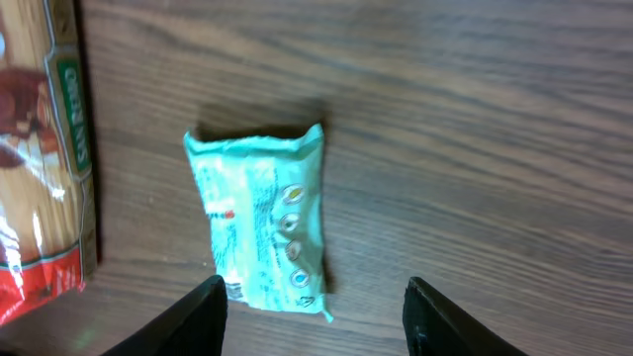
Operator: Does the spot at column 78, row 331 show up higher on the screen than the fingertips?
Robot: No.
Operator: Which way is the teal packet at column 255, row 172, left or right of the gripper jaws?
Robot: Left.
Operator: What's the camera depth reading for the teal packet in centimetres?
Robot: 16.6 cm.
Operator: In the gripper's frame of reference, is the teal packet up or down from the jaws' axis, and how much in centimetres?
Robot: Up 0.4 cm.
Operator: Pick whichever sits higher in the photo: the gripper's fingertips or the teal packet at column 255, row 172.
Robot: The teal packet at column 255, row 172.
